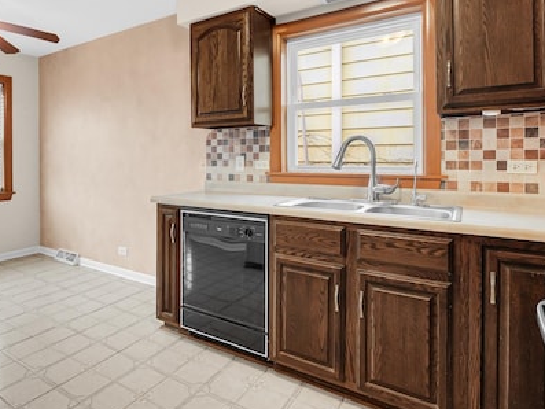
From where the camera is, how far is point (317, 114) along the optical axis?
2.94m

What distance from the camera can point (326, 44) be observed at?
9.24 feet

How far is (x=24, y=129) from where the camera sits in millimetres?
4356

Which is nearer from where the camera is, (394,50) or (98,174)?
(394,50)

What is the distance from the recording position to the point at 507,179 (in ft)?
7.68

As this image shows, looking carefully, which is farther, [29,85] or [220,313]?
[29,85]

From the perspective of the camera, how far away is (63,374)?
84.6 inches

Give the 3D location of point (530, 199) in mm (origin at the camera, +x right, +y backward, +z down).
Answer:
(1312, -2281, -36)

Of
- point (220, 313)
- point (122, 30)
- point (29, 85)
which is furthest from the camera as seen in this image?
point (29, 85)

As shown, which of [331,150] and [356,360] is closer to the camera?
[356,360]

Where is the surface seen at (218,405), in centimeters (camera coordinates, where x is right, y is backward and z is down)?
(-29, -202, 101)

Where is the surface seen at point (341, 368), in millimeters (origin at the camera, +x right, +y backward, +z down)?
(326, -2122, 827)

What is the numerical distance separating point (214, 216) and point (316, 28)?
1.51 meters

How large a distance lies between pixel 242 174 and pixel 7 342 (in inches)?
80.6

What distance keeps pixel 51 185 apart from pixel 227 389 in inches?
142

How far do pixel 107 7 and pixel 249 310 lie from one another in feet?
9.09

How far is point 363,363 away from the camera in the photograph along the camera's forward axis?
207 centimetres

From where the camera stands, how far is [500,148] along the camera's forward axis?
2339 millimetres

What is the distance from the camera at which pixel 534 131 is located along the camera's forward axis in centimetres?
227

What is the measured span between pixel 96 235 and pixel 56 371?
6.96 feet

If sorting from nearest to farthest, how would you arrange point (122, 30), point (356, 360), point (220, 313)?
point (356, 360)
point (220, 313)
point (122, 30)

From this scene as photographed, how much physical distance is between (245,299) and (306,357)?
46 centimetres

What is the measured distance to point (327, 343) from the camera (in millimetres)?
2147
